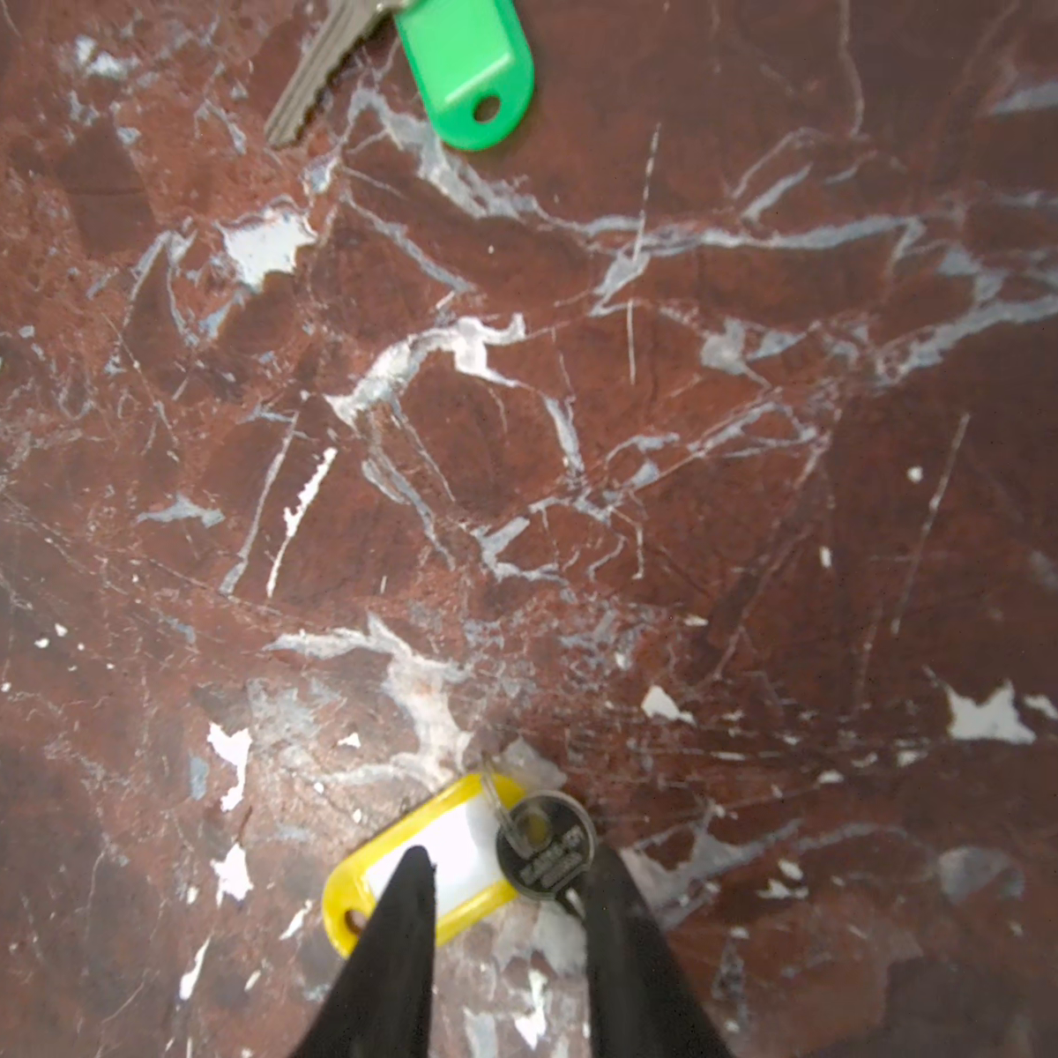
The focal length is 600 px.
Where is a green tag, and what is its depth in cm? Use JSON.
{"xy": [468, 53], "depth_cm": 11.5}
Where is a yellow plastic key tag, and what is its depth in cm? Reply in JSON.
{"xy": [450, 824], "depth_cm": 11.1}
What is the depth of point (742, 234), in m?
0.106
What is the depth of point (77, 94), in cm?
14.2
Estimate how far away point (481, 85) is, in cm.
11.4
